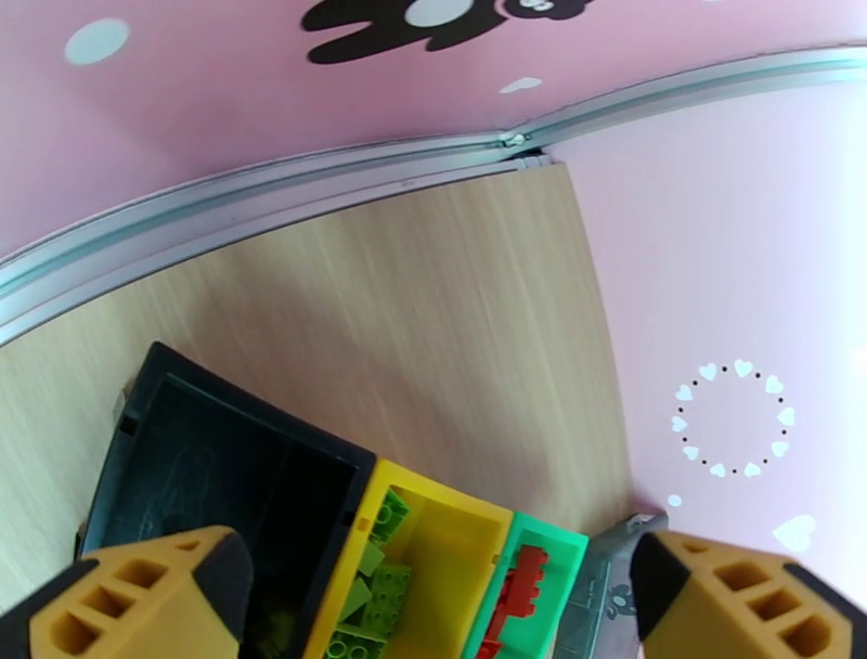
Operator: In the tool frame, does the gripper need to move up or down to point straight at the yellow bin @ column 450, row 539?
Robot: down
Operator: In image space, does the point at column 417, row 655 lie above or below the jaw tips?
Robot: below
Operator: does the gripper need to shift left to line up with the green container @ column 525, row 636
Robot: no
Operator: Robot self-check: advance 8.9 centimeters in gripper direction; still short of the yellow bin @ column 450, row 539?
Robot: yes
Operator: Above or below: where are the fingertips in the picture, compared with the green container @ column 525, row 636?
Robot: above
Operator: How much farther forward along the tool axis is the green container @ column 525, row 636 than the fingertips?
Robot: 0.113 meters
